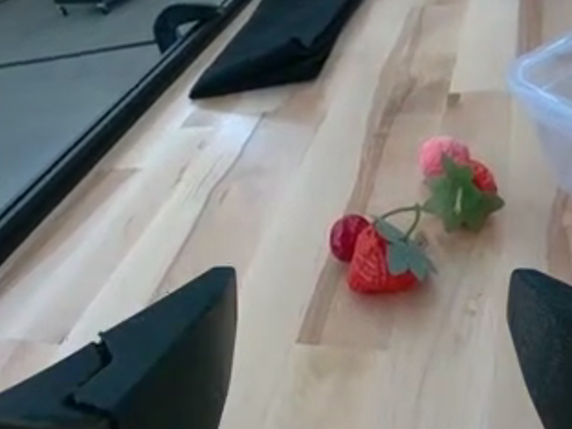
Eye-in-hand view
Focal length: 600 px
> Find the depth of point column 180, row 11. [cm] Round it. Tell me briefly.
From the viewpoint of this photo, point column 180, row 11 is 69 centimetres away.
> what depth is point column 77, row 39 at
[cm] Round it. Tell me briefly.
The z-distance from the camera to point column 77, row 39 is 365 centimetres.
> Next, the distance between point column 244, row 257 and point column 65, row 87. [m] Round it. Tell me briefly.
From point column 244, row 257 to point column 65, row 87 it is 3.06 metres.
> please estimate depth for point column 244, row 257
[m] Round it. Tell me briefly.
The camera is separated from point column 244, row 257 by 0.34 metres.
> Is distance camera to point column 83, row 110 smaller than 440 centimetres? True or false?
true
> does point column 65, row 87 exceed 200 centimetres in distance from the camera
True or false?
true
